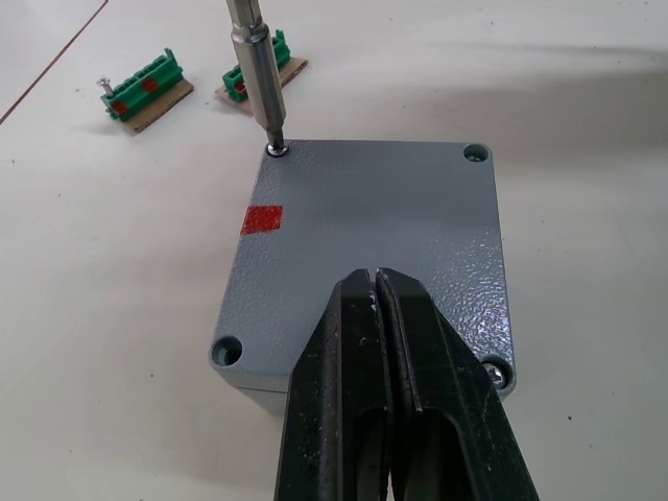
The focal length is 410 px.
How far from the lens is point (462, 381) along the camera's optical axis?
0.062 meters

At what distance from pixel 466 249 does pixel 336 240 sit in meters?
0.034

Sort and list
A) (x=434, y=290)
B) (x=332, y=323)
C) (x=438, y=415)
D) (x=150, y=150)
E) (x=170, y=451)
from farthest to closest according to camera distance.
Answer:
(x=150, y=150) > (x=170, y=451) > (x=434, y=290) > (x=332, y=323) > (x=438, y=415)

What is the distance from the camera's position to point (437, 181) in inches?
4.65

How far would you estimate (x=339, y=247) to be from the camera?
0.108m

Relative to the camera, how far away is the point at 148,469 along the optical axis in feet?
0.446

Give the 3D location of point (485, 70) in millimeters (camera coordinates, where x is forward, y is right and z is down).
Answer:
(231, 85, -102)

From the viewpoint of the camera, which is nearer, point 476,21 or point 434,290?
point 434,290

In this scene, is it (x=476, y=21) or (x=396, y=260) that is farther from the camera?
(x=476, y=21)

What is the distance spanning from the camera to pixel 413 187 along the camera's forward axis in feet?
0.385

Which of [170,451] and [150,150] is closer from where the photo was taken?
[170,451]

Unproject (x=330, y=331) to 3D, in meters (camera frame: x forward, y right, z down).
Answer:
(0.076, -0.001, 0.015)

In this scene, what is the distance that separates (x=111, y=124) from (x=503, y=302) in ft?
0.745

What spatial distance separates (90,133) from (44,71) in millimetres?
81

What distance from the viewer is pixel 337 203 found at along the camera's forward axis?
0.378 feet

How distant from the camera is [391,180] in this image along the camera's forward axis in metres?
0.119

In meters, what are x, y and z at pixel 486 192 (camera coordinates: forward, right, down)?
(0.116, 0.043, -0.016)

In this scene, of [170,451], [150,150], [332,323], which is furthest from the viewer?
[150,150]

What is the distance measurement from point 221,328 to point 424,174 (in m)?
0.070

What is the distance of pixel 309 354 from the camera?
0.072 m

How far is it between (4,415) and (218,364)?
0.380 feet

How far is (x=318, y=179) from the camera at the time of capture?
12.0 centimetres
